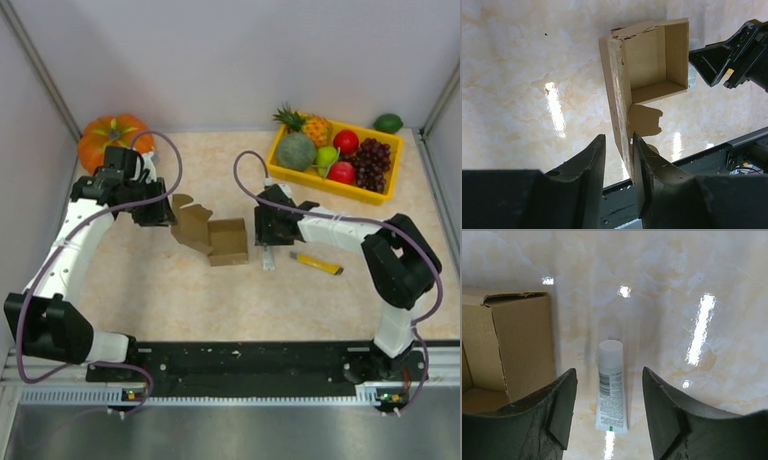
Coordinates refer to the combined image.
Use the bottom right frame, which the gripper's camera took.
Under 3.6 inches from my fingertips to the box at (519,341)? yes
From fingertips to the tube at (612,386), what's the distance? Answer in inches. about 0.7 inches
